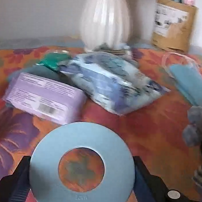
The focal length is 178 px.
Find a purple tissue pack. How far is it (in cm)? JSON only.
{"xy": [44, 96], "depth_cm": 18.6}
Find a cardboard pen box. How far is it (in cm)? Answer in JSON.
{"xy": [174, 27], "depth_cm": 30.3}
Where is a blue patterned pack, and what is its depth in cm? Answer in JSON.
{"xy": [111, 84], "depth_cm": 17.8}
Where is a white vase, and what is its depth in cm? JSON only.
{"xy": [105, 12], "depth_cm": 24.4}
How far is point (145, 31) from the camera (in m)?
0.388
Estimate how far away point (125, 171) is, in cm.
10.1
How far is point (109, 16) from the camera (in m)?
0.246
